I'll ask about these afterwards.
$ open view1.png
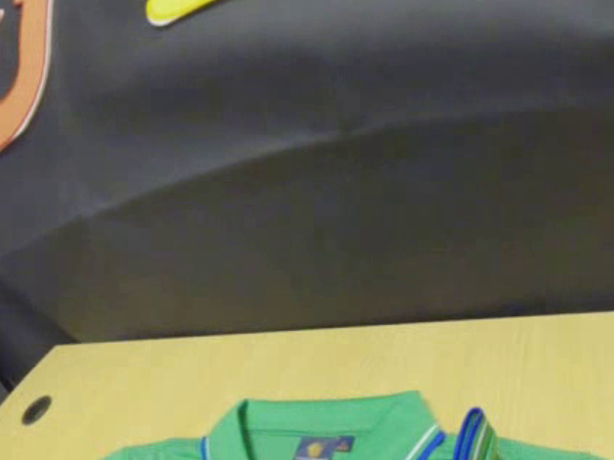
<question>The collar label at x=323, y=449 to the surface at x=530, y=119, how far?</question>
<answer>27.8 cm</answer>
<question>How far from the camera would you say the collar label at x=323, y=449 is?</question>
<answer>26.7 cm</answer>
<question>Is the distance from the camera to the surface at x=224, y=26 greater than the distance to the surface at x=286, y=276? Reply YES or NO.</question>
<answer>NO</answer>
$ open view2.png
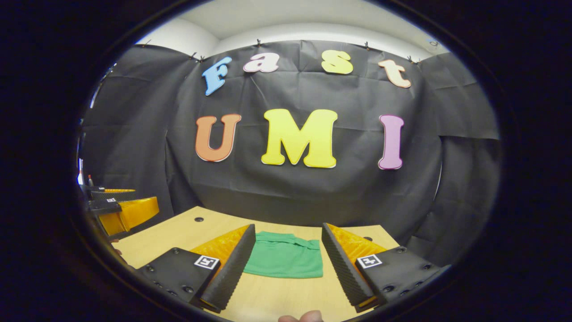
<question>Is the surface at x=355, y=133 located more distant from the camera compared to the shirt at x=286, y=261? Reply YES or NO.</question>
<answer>YES</answer>
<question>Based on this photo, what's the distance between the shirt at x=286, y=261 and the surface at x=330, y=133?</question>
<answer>63.7 cm</answer>
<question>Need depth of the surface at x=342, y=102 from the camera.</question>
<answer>61.7 cm</answer>
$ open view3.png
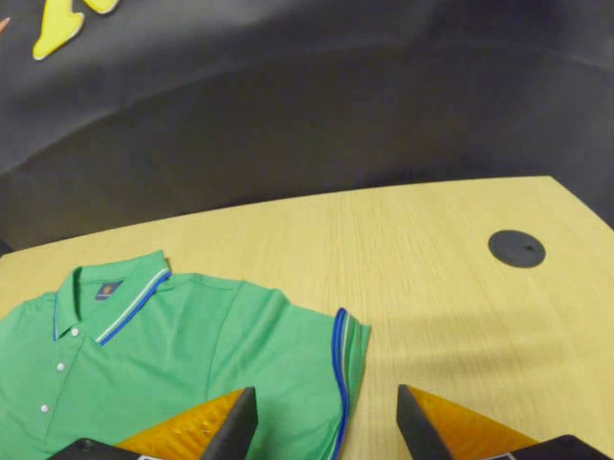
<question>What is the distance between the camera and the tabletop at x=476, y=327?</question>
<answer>16.7 cm</answer>
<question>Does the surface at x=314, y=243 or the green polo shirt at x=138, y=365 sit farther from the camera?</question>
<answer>the surface at x=314, y=243</answer>
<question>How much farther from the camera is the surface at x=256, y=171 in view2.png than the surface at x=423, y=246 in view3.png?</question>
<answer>44.0 cm</answer>
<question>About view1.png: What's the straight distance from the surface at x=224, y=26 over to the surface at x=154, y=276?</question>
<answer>29.1 cm</answer>
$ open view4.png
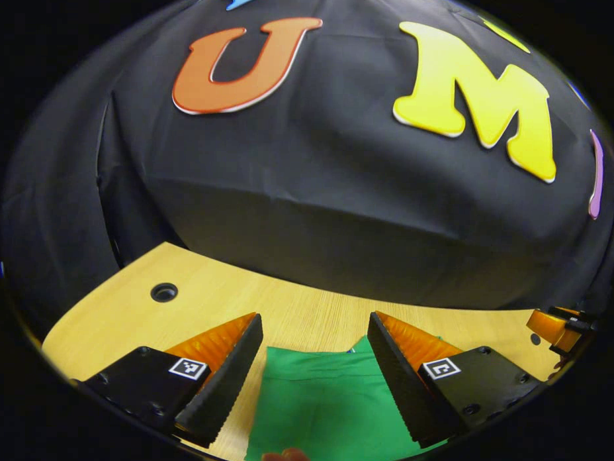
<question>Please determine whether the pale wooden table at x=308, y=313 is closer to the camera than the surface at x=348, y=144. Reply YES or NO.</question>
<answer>NO</answer>
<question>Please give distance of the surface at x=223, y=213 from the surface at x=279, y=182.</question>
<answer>12.5 cm</answer>
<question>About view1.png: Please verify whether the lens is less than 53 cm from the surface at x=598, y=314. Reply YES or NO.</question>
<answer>YES</answer>
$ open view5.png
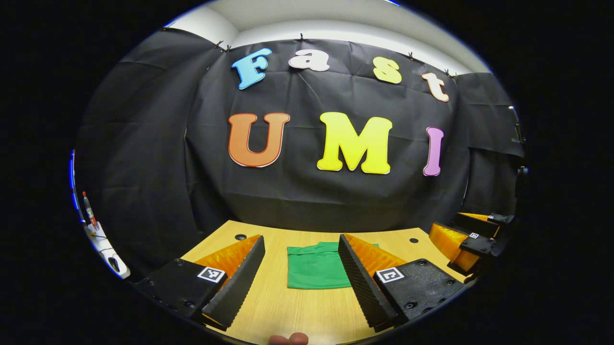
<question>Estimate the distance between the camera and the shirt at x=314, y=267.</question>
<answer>42.8 cm</answer>
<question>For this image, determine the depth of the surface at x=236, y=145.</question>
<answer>68.3 cm</answer>
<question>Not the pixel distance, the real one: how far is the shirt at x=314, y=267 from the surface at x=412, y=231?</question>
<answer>60.6 cm</answer>
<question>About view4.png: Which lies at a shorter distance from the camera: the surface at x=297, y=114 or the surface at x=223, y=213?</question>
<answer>the surface at x=297, y=114</answer>
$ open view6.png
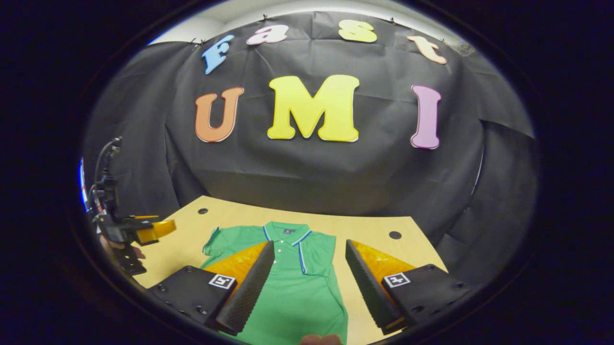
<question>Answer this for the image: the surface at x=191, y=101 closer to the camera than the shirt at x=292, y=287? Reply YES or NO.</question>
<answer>NO</answer>
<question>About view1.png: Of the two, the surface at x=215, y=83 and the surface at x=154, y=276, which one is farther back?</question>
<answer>the surface at x=154, y=276</answer>
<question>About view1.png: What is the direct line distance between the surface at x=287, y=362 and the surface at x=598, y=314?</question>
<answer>26.8 cm</answer>
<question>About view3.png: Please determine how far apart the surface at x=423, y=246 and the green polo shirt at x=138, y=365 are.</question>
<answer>25.6 cm</answer>
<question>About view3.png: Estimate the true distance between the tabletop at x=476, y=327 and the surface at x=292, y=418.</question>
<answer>13.2 cm</answer>
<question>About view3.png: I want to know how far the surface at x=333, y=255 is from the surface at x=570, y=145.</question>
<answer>36.2 cm</answer>
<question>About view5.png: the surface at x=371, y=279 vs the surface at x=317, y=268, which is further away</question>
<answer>the surface at x=317, y=268</answer>
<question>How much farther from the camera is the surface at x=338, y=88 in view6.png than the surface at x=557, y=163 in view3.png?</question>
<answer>18.0 cm</answer>
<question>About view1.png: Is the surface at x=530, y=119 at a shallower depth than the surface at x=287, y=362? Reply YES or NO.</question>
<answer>YES</answer>
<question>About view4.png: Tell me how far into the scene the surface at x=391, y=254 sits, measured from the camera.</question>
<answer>31.0 cm</answer>
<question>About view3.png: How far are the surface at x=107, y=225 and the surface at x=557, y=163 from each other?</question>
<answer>67.3 cm</answer>
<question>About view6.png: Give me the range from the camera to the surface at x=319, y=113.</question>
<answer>52.8 cm</answer>
